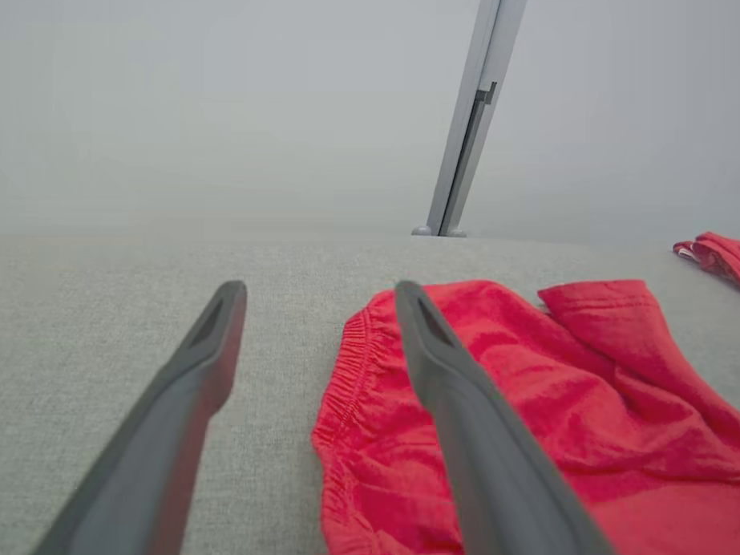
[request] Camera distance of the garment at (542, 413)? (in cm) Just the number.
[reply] 22.1
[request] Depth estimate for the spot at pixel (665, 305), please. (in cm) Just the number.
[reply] 37.6
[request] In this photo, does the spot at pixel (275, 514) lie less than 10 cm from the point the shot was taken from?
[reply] No.
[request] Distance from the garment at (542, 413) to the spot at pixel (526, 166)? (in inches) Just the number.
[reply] 24.3
